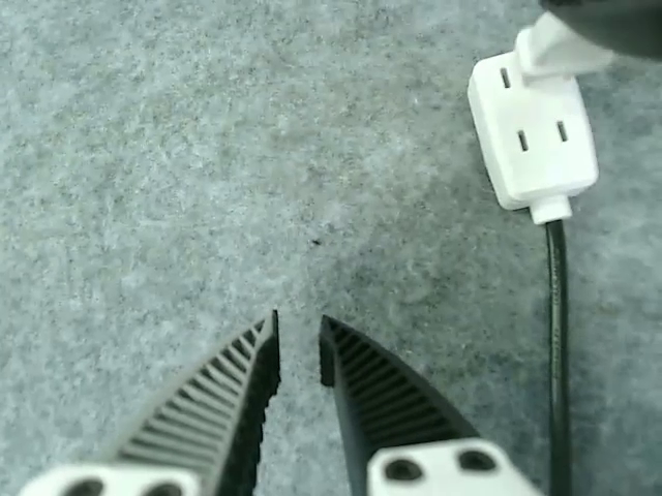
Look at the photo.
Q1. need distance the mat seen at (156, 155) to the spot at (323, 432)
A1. 12.8 centimetres

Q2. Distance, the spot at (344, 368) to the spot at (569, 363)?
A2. 8.3 centimetres

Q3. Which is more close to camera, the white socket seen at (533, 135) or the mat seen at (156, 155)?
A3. the white socket

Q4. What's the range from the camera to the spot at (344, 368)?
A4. 10.8 centimetres

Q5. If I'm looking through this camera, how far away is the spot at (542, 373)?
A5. 14.9 centimetres

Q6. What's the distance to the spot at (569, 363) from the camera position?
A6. 14.9 centimetres

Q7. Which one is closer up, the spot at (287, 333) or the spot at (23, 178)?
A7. the spot at (287, 333)

